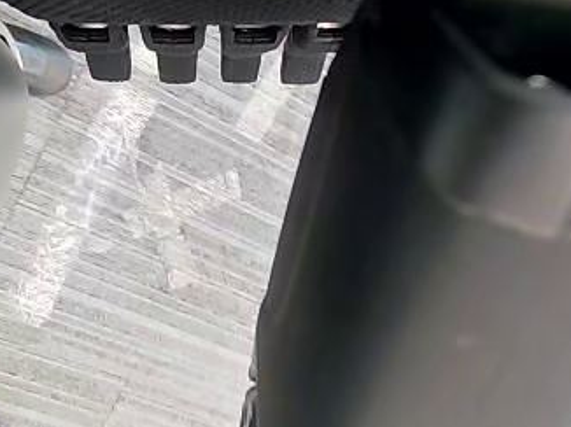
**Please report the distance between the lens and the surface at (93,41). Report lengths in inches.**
4.0 in

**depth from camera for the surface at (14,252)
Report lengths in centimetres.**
58.7 cm

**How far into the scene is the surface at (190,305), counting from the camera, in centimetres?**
69.7 cm

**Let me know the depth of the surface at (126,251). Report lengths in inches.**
25.1 in

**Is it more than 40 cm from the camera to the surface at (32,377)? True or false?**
true

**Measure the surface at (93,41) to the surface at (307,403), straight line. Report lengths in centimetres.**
8.0 cm

